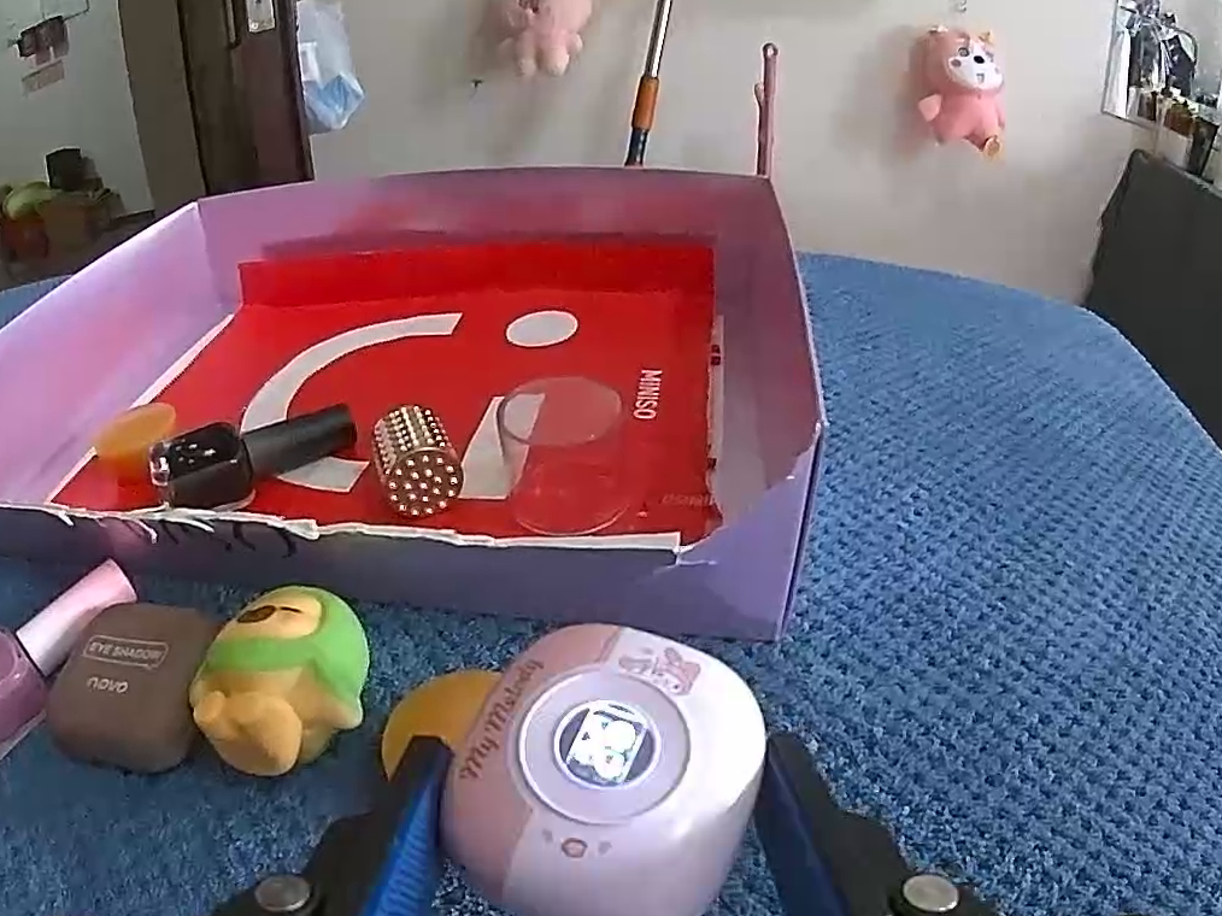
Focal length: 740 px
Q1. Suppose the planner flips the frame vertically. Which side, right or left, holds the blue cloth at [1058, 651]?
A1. right

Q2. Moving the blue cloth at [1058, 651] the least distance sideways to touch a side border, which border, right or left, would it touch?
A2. right

